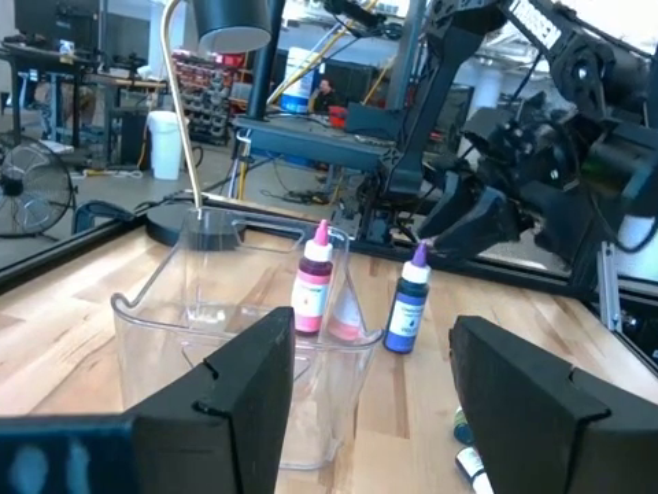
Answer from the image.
Prompt: In the actual world, pixel column 477, row 346 is how far from the pink bottle @ column 311, row 286? Round it.
Response: Roughly 34 cm in a straight line.

Prompt: In the actual world, pixel column 51, row 118 is how far from pixel column 400, row 434? Round it.
Response: Roughly 374 cm in a straight line.

Prompt: In the actual world, pixel column 562, row 449 is how far from pixel column 410, row 391? Round it.
Response: Roughly 34 cm in a straight line.

